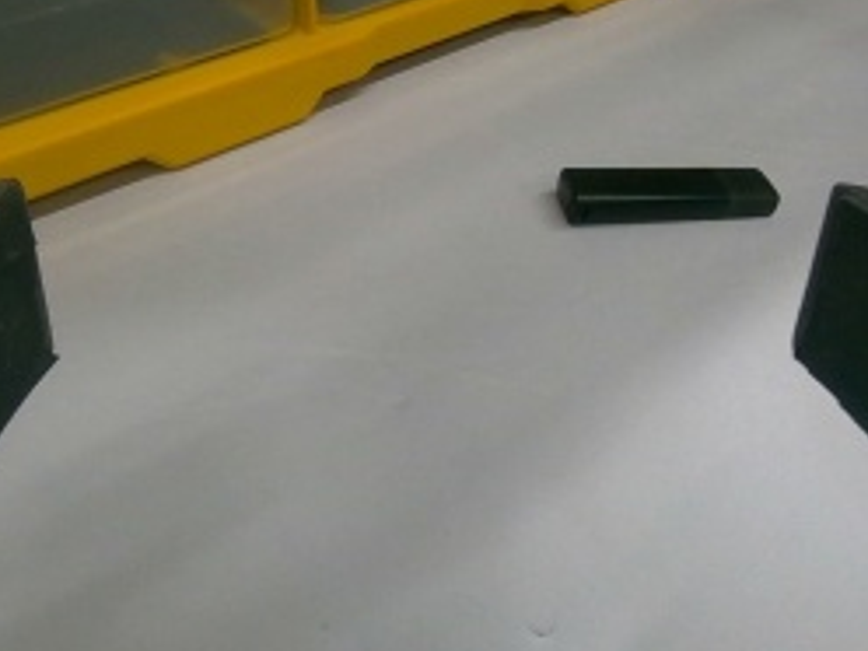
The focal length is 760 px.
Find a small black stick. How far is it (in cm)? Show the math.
Location: (666, 194)
Endpoints: (558, 197), (778, 197)
Apparent size = 778 − 558 = 220 px
Actual size ≈ 6.4 cm
Depth = focal length × actual size ÷ apparent size = 760 × 6.4 ÷ 220 = 22.1 cm
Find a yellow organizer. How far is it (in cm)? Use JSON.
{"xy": [169, 124], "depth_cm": 22.3}
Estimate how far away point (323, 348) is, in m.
0.18
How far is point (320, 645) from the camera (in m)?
0.13
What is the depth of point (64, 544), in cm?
14.2
